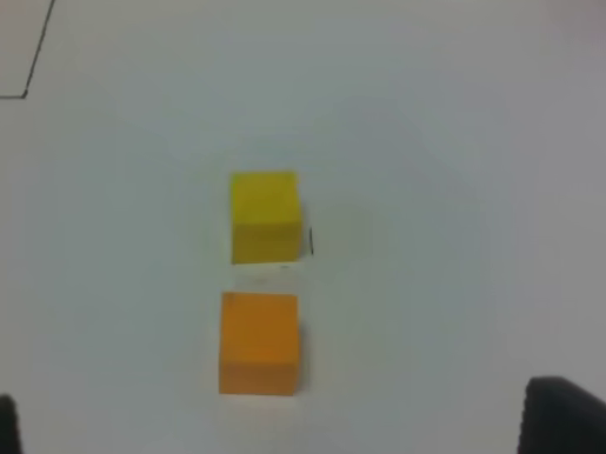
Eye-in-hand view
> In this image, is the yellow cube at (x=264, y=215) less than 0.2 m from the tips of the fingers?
Nope
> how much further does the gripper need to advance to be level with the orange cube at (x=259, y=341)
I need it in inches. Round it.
8
